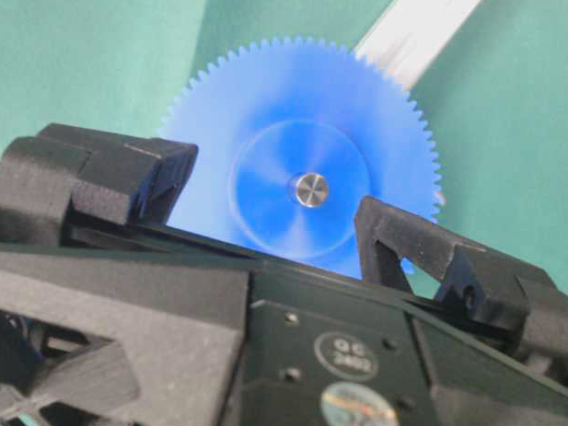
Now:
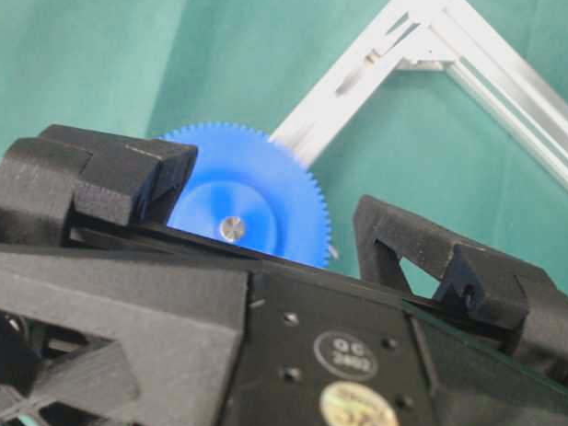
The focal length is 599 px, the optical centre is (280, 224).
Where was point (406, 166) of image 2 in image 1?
[536, 79]
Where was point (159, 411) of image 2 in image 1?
moved
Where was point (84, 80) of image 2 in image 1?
out of view
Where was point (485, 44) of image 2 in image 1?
out of view
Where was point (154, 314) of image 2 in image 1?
moved
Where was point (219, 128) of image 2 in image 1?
[288, 47]
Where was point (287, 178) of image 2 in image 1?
[382, 111]
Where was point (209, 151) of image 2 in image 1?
[275, 80]
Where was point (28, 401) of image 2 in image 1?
moved
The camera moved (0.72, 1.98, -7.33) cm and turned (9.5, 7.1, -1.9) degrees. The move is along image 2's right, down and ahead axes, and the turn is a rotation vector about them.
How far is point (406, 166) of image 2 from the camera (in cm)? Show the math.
Match in image 1: (536, 79)
Lens distortion: small
Corrected for the turn = (536, 79) rotated by (-9.5, -7.1, 1.9) degrees = (450, 192)
Shift in x = 450 - 406 = 44 px
Pixels from centre = 450 - 280 = 170 px
Depth = (focal length × move right - pixels from centre × move ahead) / shift = (599 × 0.72 - 170 × (-7.33)) / 44 = (431.28 - (-1246.1)) / 44 = 1677.38 / 44 = 38.1 cm
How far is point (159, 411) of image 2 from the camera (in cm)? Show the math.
Match in image 1: it moved, so can't triangulate
Depth by eye ≈ 9.1 cm
